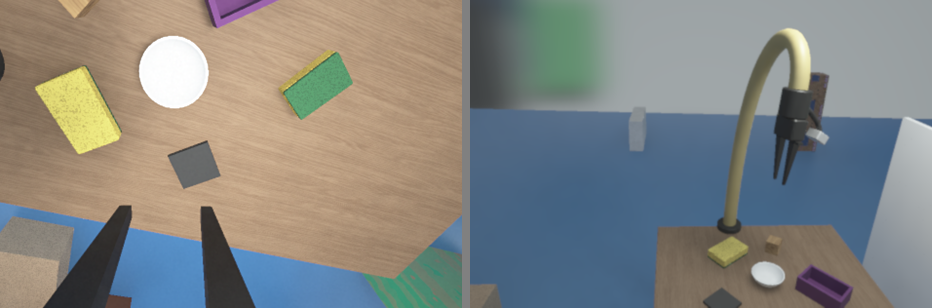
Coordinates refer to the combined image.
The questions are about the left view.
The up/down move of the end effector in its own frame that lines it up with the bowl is 3.6cm up.
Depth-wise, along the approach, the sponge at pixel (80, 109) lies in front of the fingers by 29.3cm.
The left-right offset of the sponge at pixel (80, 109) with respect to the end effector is 14.9cm left.
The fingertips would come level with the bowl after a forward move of 32.1cm.
